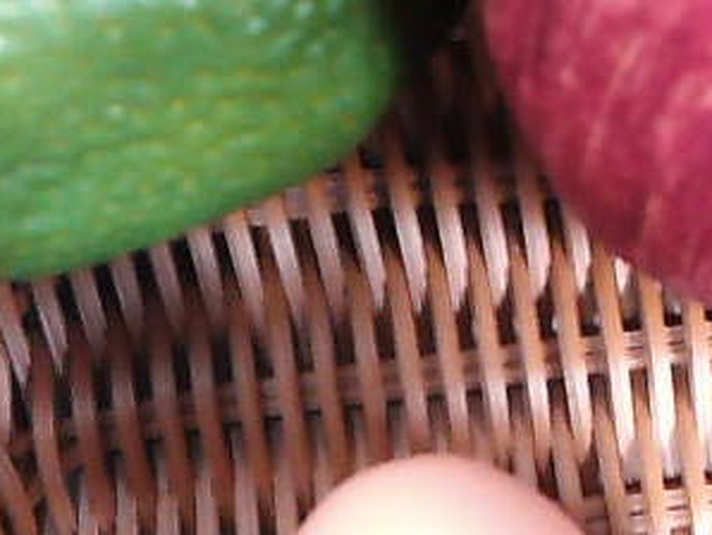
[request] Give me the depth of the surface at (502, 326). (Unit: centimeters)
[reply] around 14.1 centimeters
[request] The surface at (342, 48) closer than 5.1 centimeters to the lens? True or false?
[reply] false
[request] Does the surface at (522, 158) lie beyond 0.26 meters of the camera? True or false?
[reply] false
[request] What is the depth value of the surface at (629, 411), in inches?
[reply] around 5.3 inches
